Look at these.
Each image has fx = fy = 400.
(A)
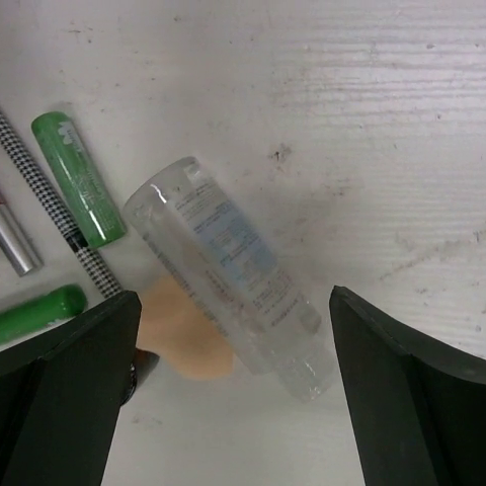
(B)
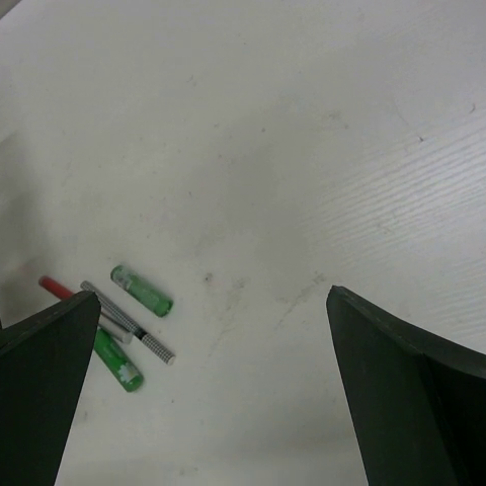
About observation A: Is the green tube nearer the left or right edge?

Left.

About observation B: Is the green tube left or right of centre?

Left.

